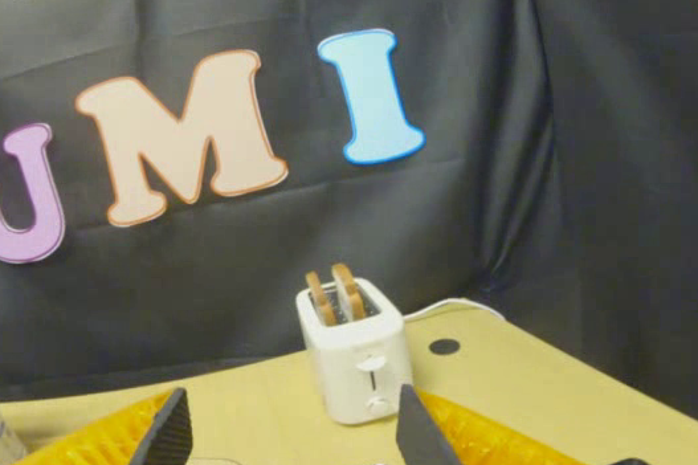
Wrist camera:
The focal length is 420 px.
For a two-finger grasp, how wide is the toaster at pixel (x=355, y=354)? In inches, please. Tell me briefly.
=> In reality, the toaster at pixel (x=355, y=354) is 4.9 inches wide.
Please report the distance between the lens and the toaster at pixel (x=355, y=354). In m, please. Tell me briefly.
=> The distance from the camera to the toaster at pixel (x=355, y=354) is 0.508 metres.
